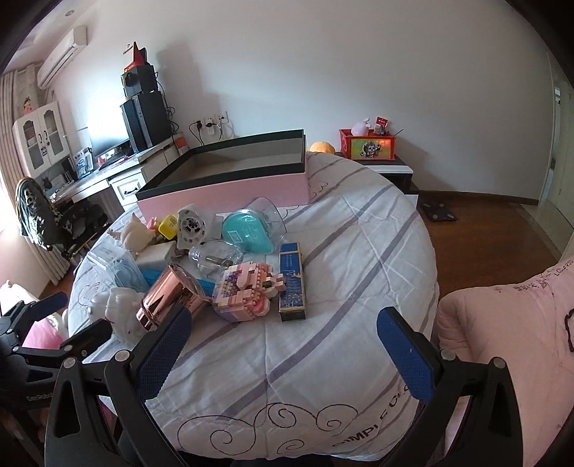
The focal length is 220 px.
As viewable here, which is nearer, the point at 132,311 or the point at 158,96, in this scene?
the point at 132,311

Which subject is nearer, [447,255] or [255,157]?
[255,157]

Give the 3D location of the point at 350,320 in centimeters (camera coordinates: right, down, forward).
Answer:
(5.1, 5.6, 15.6)

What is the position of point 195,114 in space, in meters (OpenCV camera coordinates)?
(-0.608, -0.919, 1.256)

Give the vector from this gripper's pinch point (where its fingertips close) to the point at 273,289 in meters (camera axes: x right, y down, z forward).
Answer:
(-0.008, -0.003, 0.039)

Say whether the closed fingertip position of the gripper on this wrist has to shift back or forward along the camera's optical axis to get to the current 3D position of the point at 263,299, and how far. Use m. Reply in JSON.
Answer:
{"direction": "forward", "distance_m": 0.036}

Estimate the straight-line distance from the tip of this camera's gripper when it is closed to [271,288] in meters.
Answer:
0.040

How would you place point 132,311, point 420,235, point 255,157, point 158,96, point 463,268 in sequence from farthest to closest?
point 158,96
point 463,268
point 255,157
point 420,235
point 132,311

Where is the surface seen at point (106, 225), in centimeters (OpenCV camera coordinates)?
(-155.7, -18.0, 149.2)

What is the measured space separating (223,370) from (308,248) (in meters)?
0.141

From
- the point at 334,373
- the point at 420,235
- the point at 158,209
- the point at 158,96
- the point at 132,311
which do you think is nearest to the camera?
the point at 334,373

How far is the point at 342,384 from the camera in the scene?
0.398ft

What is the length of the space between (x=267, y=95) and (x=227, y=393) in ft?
4.929

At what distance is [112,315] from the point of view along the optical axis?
0.137 m

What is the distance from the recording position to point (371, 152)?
3.878ft

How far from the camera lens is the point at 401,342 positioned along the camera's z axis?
0.263 ft

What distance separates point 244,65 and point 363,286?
1.499m

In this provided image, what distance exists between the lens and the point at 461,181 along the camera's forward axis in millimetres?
1395

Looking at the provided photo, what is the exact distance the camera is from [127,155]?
1139 mm

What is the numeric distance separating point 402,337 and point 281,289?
10.5cm

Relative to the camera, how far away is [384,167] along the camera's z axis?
112.1 cm

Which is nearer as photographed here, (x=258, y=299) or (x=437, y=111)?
(x=258, y=299)

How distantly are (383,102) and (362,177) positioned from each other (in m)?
1.281

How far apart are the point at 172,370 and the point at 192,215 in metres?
0.172

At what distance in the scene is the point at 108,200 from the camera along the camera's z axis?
176.2 centimetres

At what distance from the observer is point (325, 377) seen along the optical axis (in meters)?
0.126

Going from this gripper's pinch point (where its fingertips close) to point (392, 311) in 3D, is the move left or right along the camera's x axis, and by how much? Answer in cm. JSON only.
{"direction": "right", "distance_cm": 5.4}
